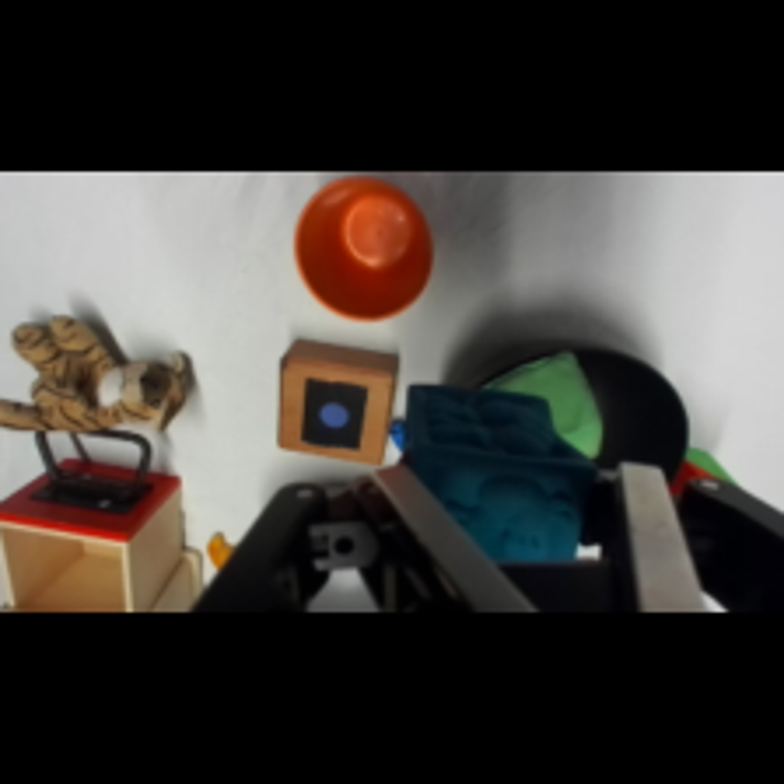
Ignore everything else; how wide is the wooden block at (x=376, y=372), in mm? Use a full sentence. To fit around the wooden block at (x=376, y=372), the fingers should spread 88 mm.
depth from camera for the toy tiger
Use mm. Use a full sentence. Measured from the camera, the toy tiger is 331 mm away.
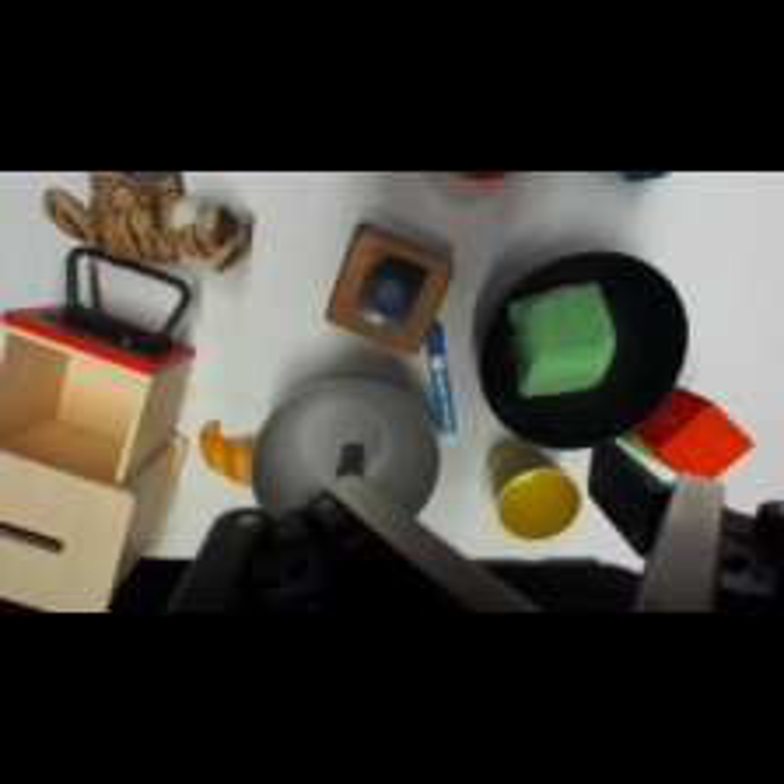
depth from camera for the black bowl
Use mm. Use a full sentence. Measured from the camera, the black bowl is 372 mm away.
